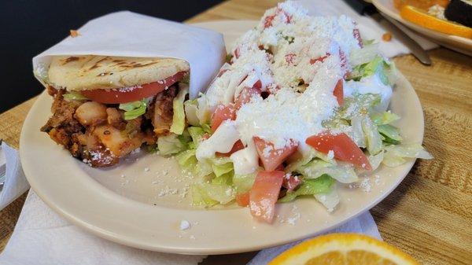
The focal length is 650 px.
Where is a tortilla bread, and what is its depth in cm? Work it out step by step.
Position in the image: (109, 71)
Edges: (48, 74), (188, 68)
Size in pixels = √((188 - 48)² + (74 - 68)²) = 140 px
Real size ≈ 9.6 cm
Depth = focal length · real size / size in pixels = 650 · 9.6 / 140 = 44.6 cm
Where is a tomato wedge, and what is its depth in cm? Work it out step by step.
Position in the image: (132, 92)
Edges: (85, 96), (185, 74)
Size in pixels = √((185 - 85)² + (96 - 74)²) = 102 px
Real size ≈ 7.0 cm
Depth = focal length · real size / size in pixels = 650 · 7.0 / 102 = 44.6 cm
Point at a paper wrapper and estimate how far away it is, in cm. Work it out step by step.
Position in the image: (143, 44)
Edges: (35, 57), (225, 50)
Size in pixels = √((225 - 35)² + (57 - 50)²) = 190 px
Real size ≈ 13.9 cm
Depth = focal length · real size / size in pixels = 650 · 13.9 / 190 = 47.6 cm
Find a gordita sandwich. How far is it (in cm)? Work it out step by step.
Position in the image: (113, 104)
Edges: (41, 129), (187, 91)
Size in pixels = √((187 - 41)² + (129 - 91)²) = 151 px
Real size ≈ 10.4 cm
Depth = focal length · real size / size in pixels = 650 · 10.4 / 151 = 44.8 cm
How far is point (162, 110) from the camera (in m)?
0.454
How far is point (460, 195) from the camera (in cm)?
41.0
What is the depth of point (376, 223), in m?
0.396
